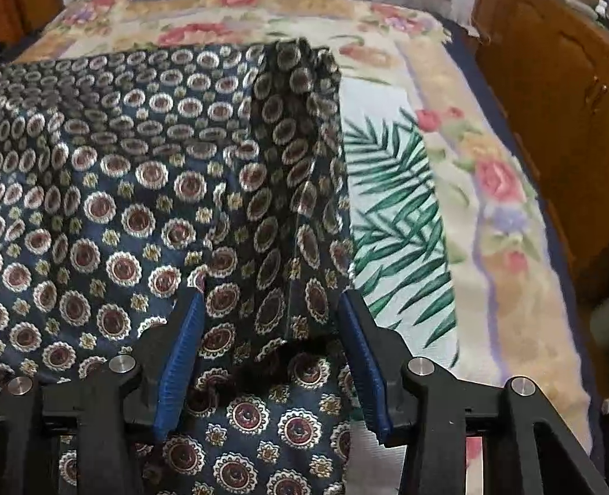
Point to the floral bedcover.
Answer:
(500, 182)

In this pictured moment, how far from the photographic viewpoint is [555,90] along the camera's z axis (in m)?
0.958

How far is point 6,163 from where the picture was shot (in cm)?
15.7

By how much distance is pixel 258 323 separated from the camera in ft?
0.411

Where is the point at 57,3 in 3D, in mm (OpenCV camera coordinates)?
(-1404, -1368, 1315)

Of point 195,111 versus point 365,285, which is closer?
point 365,285

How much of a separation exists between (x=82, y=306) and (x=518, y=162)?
753 millimetres

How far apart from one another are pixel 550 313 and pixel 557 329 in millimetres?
28

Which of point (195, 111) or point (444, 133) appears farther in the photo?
point (444, 133)

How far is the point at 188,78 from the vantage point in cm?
19.4

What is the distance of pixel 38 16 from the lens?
92.1 centimetres

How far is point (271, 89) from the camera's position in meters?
0.176

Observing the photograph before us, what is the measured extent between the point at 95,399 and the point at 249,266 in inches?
3.42

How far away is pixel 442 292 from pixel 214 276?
0.101m

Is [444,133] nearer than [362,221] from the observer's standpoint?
No

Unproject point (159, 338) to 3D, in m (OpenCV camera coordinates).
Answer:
(-0.038, 0.025, 0.089)

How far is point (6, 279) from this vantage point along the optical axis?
0.415 feet

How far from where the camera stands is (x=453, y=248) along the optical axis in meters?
0.485

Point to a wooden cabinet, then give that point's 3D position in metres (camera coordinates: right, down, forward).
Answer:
(570, 109), at (0.919, -0.422, 0.894)
